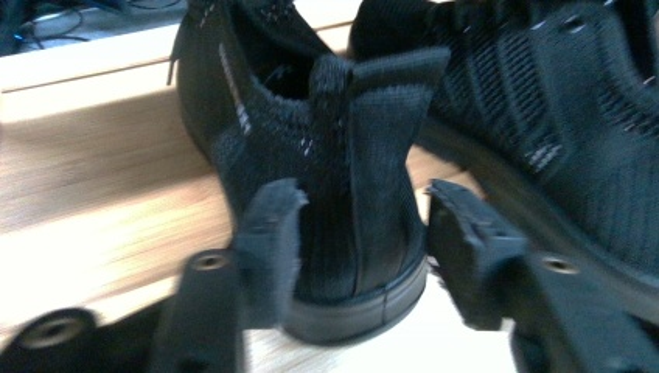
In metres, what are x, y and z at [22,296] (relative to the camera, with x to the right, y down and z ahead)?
(-0.153, 0.054, 0.167)

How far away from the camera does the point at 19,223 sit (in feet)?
0.621

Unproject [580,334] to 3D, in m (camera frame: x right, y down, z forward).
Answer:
(0.038, 0.023, 0.051)

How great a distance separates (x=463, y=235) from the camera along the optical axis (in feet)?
0.257

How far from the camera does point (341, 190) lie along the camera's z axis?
0.354 feet

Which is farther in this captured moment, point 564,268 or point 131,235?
point 131,235

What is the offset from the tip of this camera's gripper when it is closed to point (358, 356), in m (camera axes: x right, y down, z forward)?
(0.004, 0.075, 0.051)

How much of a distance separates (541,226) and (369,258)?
0.110 meters

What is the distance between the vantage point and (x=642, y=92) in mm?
149

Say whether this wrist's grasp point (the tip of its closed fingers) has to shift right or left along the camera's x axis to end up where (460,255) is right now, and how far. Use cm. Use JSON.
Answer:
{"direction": "right", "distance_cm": 2.2}

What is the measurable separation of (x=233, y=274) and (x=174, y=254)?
5.37 inches

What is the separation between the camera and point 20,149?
218 millimetres

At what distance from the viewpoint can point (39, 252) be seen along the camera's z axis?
0.590 ft

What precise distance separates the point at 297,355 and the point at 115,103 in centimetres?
21.7

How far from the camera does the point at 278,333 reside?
0.168 meters

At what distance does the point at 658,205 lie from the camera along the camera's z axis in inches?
5.80

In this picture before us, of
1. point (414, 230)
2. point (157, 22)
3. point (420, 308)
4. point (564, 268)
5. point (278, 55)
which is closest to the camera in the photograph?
point (564, 268)

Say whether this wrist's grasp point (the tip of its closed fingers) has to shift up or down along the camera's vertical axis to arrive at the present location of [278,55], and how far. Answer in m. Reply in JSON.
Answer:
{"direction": "up", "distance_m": 0.066}

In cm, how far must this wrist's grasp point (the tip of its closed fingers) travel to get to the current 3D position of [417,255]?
2.8

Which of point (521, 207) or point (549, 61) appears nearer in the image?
point (549, 61)

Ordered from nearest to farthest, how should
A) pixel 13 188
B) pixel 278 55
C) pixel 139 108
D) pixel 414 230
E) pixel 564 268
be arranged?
pixel 564 268, pixel 414 230, pixel 278 55, pixel 13 188, pixel 139 108

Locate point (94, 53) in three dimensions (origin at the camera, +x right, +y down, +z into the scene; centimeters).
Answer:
(-19.3, -10.9, 27.4)

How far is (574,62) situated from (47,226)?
28.8cm

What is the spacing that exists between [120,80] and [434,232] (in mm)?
269

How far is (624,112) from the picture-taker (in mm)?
151

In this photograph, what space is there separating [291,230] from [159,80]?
0.768ft
